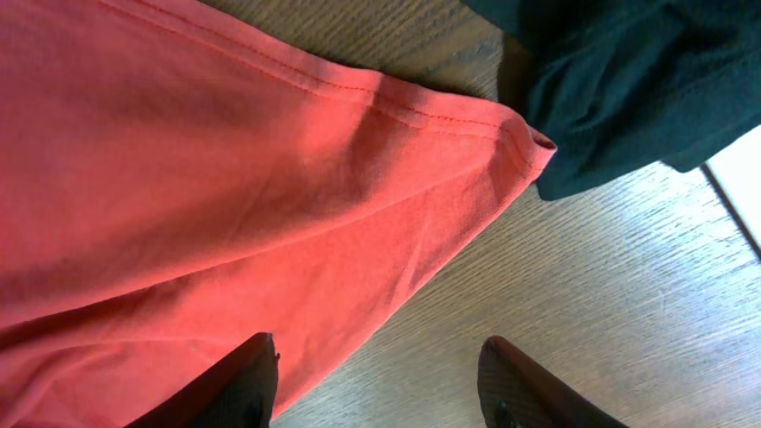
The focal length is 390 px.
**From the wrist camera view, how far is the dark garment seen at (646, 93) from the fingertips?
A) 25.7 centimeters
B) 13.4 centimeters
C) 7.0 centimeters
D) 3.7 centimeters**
B) 13.4 centimeters

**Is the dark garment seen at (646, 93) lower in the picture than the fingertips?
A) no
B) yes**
A) no

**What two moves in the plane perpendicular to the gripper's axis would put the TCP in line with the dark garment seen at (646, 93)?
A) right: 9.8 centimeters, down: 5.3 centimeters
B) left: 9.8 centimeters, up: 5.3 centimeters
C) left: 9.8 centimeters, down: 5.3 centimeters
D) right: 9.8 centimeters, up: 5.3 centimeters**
D) right: 9.8 centimeters, up: 5.3 centimeters

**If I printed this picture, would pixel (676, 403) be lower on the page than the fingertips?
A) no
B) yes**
B) yes

